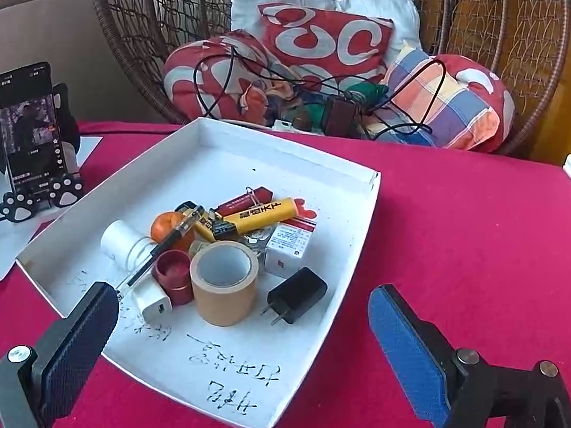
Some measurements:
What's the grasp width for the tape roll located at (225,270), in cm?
The tape roll located at (225,270): about 4.5 cm.
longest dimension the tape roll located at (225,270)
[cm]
My estimate is 6.5 cm.
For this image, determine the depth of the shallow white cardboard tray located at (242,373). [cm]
Approximately 21.4 cm.
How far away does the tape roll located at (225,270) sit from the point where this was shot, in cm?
Roughly 24.5 cm from the viewpoint.
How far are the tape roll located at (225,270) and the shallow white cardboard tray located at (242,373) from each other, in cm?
Just about 8.0 cm.
